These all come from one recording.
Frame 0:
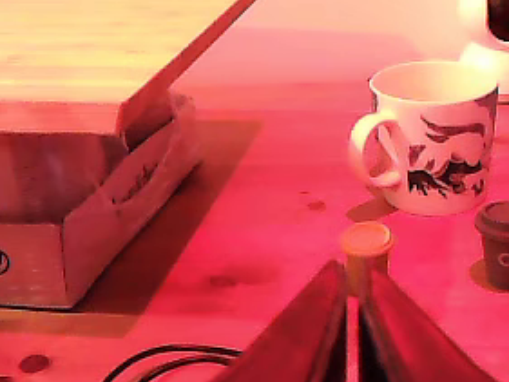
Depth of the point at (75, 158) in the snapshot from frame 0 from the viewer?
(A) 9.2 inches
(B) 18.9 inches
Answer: (B)
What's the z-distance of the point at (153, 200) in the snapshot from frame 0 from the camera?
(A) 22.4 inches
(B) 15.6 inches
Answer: (A)
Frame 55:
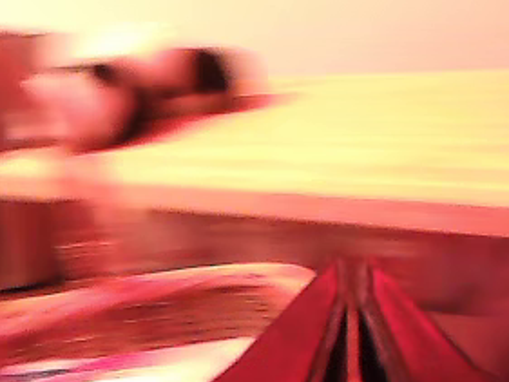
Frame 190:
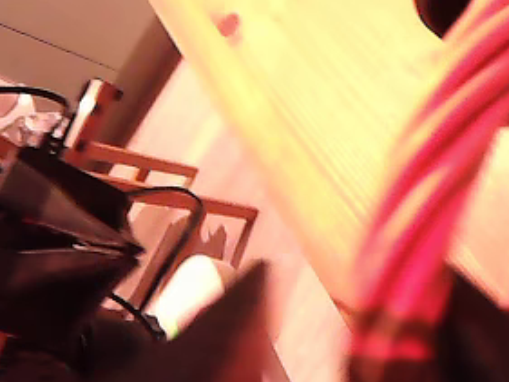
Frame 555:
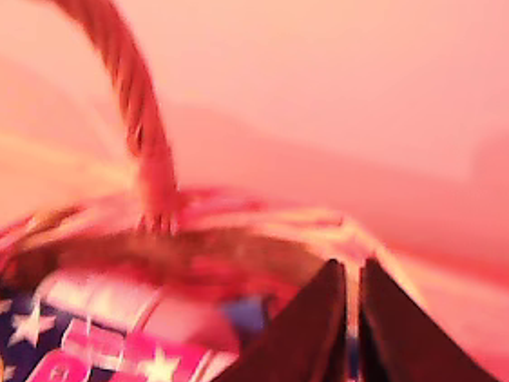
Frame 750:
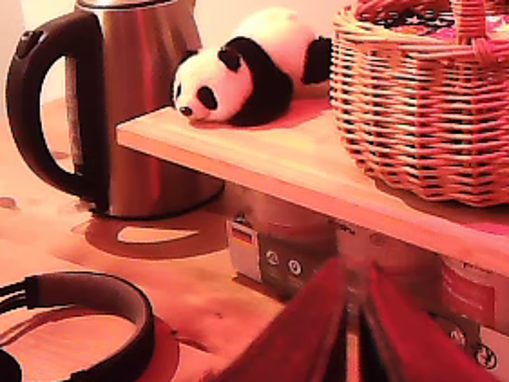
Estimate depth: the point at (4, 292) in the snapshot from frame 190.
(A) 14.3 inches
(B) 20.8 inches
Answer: (A)
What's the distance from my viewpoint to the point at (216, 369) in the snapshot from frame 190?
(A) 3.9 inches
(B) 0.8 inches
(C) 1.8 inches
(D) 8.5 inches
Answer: (A)
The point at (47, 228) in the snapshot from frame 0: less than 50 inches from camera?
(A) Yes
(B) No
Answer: (A)
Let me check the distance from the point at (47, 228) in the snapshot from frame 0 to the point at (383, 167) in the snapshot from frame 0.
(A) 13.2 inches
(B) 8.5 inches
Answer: (B)
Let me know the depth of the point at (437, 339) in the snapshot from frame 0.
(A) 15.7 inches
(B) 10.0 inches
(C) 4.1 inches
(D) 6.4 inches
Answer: (C)
